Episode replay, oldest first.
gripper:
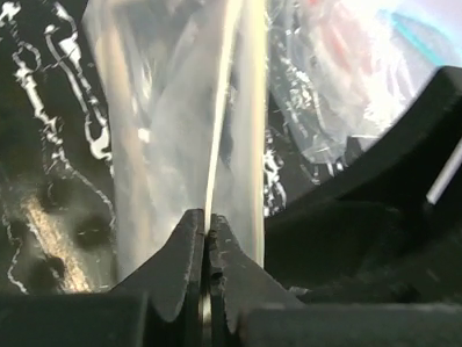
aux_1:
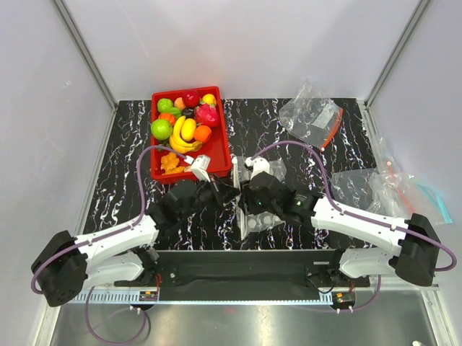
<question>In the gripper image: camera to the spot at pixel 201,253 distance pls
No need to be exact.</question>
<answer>I'd say 11 centimeters.</answer>
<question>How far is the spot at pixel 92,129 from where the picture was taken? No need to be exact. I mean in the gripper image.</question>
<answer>The spot at pixel 92,129 sits about 33 centimeters away.</answer>
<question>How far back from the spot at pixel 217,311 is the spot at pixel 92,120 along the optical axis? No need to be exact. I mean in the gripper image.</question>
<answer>It's 25 centimeters deeper.</answer>
